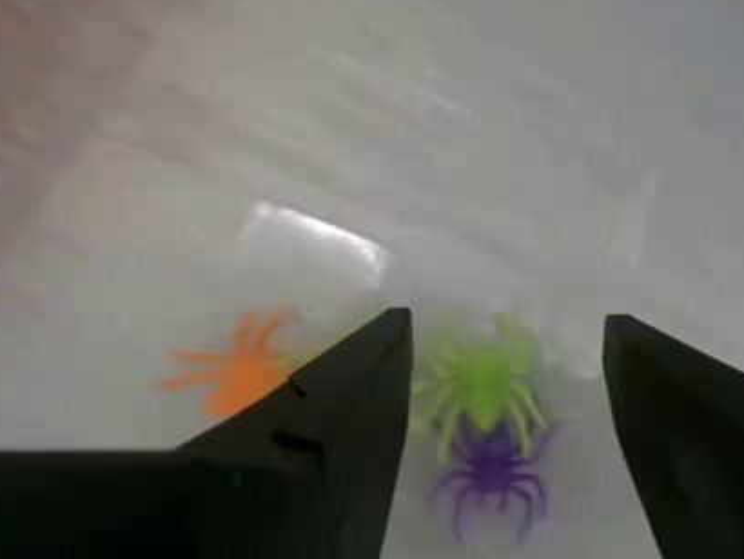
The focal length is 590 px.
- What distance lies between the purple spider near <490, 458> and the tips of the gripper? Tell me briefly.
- Approximately 4.3 centimeters.
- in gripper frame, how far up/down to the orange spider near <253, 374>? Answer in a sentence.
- It's 2.1 centimeters down in the gripper's frame.
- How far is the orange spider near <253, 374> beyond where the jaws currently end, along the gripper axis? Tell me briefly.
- 1.8 centimeters more.
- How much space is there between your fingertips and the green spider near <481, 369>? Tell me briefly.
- roughly 3.3 centimeters
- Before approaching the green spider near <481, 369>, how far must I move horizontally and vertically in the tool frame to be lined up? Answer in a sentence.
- Move 0.6 centimeters left and 2.3 centimeters down.
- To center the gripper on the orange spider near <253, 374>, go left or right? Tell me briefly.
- Left, as far as I can tell.
